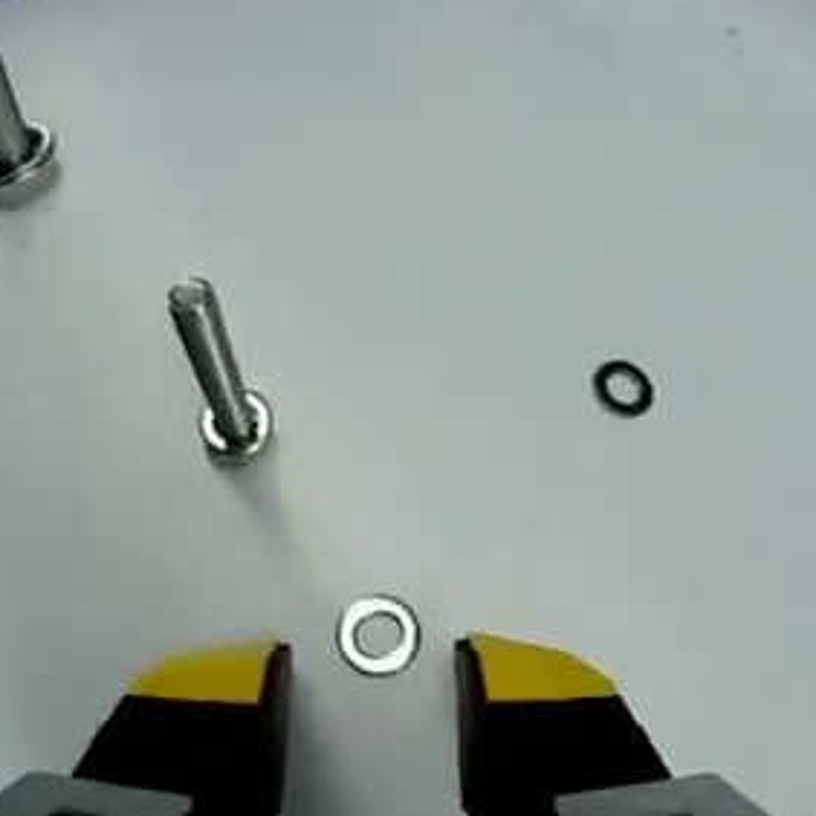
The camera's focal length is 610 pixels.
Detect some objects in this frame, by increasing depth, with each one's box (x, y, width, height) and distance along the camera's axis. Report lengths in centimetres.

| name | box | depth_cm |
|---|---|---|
| silver metal washer | [336, 596, 84, 81] | 13.4 |
| silver metal bolt | [168, 278, 104, 185] | 15.2 |

